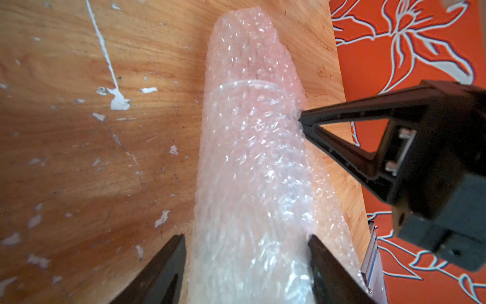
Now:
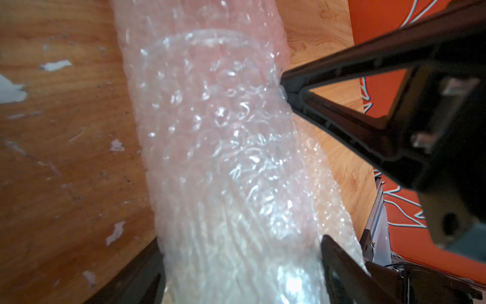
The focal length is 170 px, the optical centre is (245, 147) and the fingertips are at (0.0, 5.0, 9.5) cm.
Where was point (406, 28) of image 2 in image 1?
[380, 95]
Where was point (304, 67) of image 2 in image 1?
[316, 110]
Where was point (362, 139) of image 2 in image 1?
[354, 163]
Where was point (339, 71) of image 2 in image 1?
[339, 115]
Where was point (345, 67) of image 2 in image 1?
[343, 113]
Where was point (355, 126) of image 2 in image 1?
[350, 154]
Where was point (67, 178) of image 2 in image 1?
[140, 168]
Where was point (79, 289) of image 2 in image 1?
[131, 259]
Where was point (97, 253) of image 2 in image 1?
[148, 232]
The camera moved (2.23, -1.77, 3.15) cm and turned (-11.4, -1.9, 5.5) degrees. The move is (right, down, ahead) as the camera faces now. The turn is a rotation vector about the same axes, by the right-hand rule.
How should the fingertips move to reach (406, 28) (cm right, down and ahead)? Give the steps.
Same point in image 1: (380, 95)
Lens distortion: small
With the camera's turn undone = (380, 95) rotated by (11.4, 1.9, -5.5) degrees = (395, 38)
Parallax in x = 395 − 406 = -11 px
Pixels from centre = 395 − 245 = 150 px
Depth = (focal length × move right − pixels from centre × move ahead) ÷ parallax = (170 × 2.23 − 150 × 3.15) ÷ (-11) = (379.1 − 472.5) ÷ (-11) = -93.4 ÷ (-11) = 8.5 cm
Right of the camera ≈ 8.0 cm
Down from the camera ≈ -5.5 cm
From the fingertips = (right, down, depth) − fingertips = (8.0, -5.5, 8.5) − (0.0, 5.0, 9.5) = (8.0, -10.5, -1.0) cm
Between the fingers? no
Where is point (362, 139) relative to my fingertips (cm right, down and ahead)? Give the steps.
Same point in image 1: (354, 163)
Lens distortion: small, but non-square pixels can throw off triangulation
Depth by eye ≈ 9.5 cm
Right of the camera = (x − centre x) × depth ÷ focal length = (362 − 245) × 9.5 ÷ 170 = 6.5 cm
Down from the camera = (y − centre y) × depth ÷ focal length = (139 − 147) × 9.5 ÷ 170 = -0.4 cm
From the fingertips = (right, down, depth) − fingertips = (6.5, -0.4, 9.5) − (0.0, 5.0, 9.5) = (6.5, -5.4, 0.0) cm
Between the fingers? no
